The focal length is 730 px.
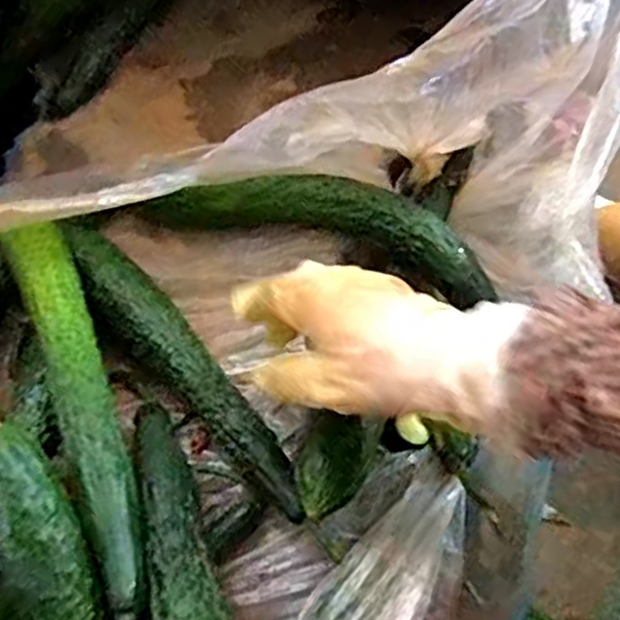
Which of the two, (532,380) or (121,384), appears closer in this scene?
(532,380)

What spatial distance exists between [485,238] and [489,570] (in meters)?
0.209

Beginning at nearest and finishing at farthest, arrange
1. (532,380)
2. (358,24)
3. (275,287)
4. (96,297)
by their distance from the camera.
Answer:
(532,380) < (275,287) < (96,297) < (358,24)

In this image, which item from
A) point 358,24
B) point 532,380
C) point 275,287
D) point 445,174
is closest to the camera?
point 532,380

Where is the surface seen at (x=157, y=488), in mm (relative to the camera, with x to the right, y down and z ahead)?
(-79, 92, 388)

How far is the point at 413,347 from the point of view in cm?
31.9

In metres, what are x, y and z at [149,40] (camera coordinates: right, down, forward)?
(-0.128, -0.215, 0.579)

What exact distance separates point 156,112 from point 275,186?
0.150m

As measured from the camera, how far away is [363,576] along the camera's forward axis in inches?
14.70

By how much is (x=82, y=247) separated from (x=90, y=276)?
21 millimetres

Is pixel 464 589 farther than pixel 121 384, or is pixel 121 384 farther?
pixel 121 384

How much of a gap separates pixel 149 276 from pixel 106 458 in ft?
0.482

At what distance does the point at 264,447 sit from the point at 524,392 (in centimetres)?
17.3

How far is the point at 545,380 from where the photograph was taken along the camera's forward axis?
0.944 feet

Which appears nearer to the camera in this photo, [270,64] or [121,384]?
[121,384]

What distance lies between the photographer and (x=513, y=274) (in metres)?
0.465

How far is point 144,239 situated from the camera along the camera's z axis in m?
0.493

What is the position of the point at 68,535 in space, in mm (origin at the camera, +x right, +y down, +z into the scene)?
(-113, 105, 355)

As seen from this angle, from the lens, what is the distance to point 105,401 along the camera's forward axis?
1.307 feet

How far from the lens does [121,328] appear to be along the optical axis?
1.473 ft

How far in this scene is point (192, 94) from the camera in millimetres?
577

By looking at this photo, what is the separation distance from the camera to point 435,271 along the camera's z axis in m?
0.472

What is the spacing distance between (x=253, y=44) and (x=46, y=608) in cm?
43.2
